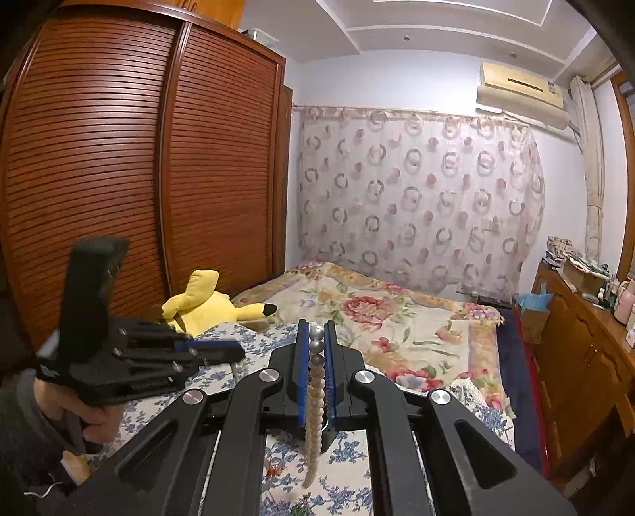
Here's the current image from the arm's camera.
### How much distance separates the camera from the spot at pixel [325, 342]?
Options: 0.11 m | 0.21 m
0.11 m

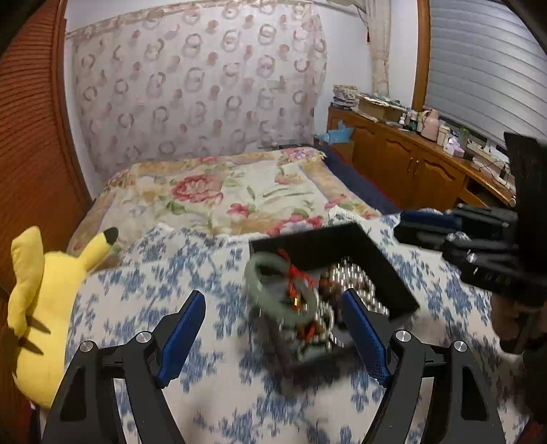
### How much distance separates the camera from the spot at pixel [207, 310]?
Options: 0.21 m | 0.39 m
0.21 m

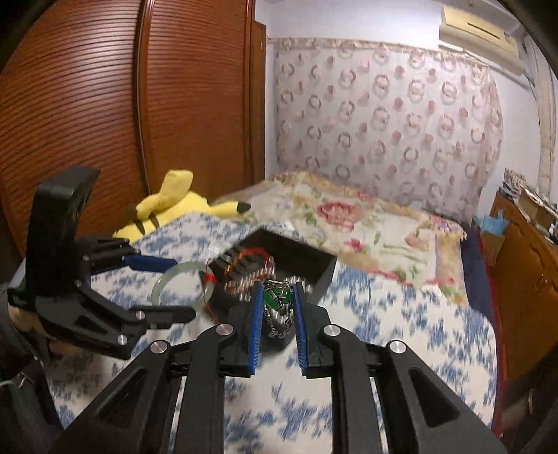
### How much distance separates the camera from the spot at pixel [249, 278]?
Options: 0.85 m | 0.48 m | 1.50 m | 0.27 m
0.27 m

